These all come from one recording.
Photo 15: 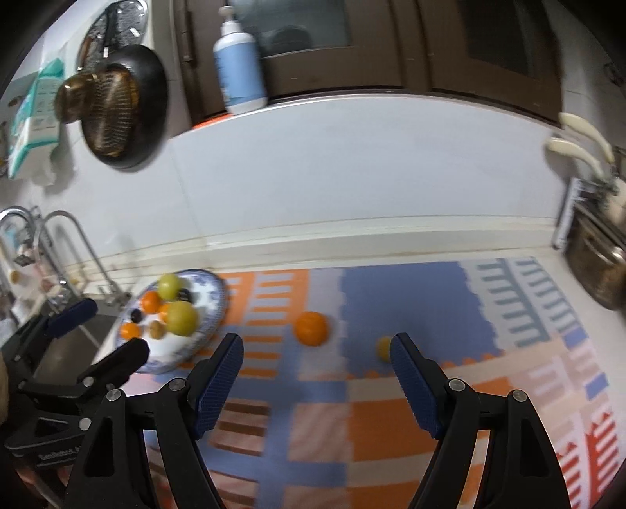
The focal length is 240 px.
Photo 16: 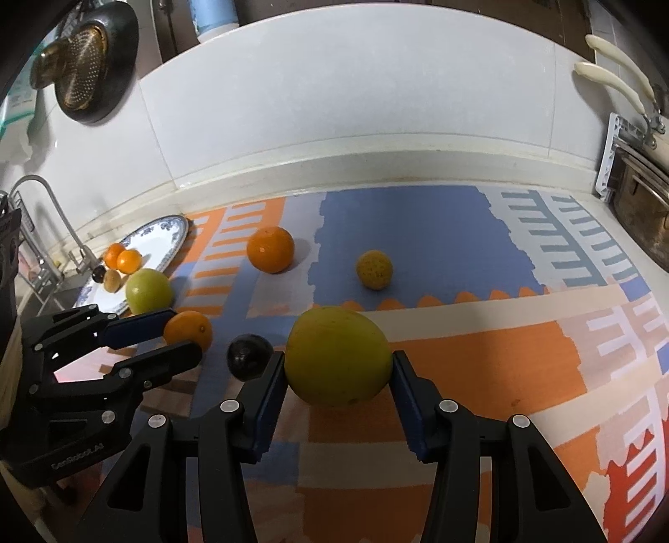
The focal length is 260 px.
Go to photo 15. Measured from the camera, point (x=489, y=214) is 13.1 inches away.
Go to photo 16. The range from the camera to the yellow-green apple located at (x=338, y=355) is 3.7 inches.
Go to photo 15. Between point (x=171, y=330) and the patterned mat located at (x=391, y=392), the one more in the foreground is the patterned mat located at (x=391, y=392).
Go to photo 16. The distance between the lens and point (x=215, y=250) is 10.1 inches.
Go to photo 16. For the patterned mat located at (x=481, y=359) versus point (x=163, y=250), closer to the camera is the patterned mat located at (x=481, y=359).
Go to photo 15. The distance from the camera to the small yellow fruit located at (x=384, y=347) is 9.1 inches.
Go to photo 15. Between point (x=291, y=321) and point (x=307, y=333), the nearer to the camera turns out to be point (x=307, y=333).
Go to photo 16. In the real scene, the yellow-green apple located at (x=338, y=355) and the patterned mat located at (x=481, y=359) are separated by 3.9 inches, point to point.
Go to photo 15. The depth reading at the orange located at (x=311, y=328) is 10.0 inches.
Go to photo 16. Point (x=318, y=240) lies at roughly 9.4 inches from the camera.
